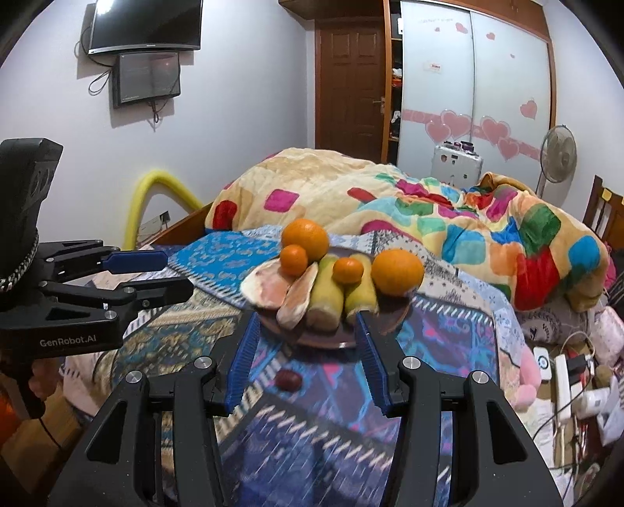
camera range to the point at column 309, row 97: 233.5 cm
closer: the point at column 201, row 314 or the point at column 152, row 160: the point at column 201, row 314
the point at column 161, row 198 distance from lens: 118.0 cm
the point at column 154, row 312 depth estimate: 26.7 cm
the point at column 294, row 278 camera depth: 29.1 cm
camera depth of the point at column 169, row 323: 25.3 cm
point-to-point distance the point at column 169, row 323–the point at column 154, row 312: 3.7 cm
